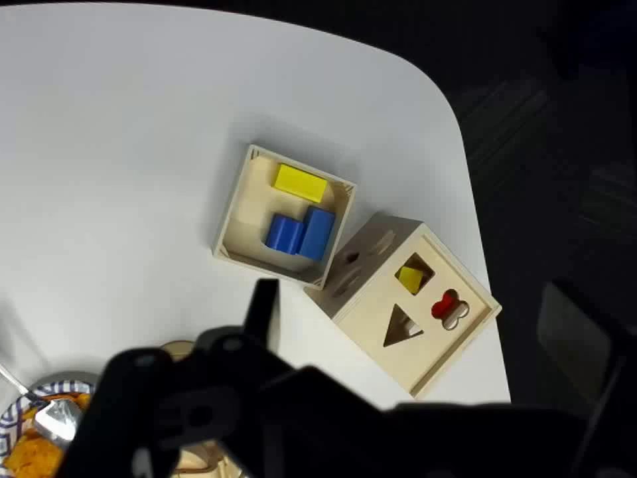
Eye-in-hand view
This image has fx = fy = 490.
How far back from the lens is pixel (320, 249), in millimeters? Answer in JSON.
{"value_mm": 589}
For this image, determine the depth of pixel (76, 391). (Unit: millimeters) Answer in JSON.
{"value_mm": 548}
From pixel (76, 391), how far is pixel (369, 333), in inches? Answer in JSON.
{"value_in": 13.3}
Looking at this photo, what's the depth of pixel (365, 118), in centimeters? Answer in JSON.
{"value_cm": 61.4}
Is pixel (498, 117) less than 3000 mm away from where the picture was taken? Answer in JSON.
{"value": true}
